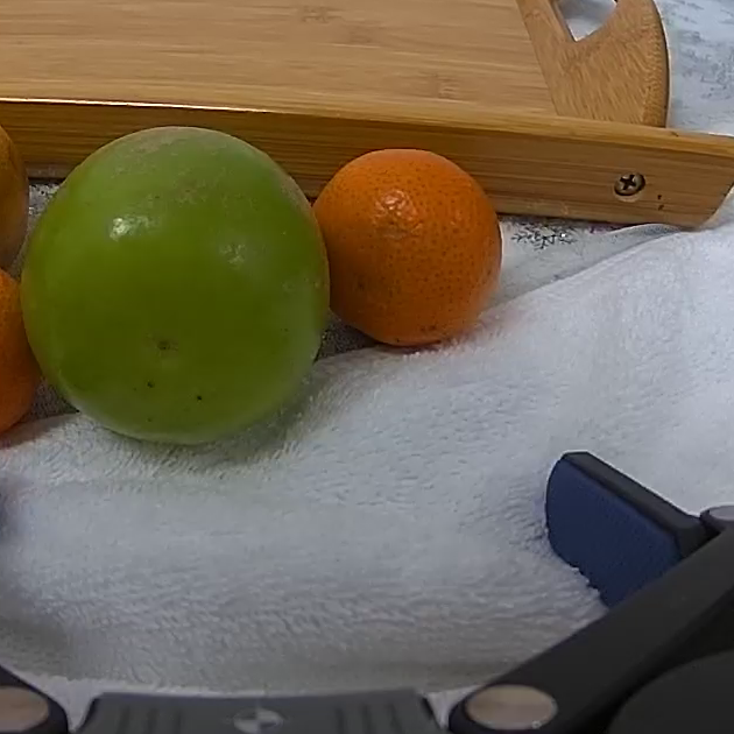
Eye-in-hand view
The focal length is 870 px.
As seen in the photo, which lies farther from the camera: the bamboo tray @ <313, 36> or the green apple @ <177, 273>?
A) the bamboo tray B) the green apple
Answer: A)
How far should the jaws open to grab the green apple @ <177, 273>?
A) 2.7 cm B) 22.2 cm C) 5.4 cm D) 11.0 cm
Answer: C)
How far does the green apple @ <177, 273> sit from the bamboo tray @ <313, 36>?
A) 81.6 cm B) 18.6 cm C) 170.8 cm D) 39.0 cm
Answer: B)
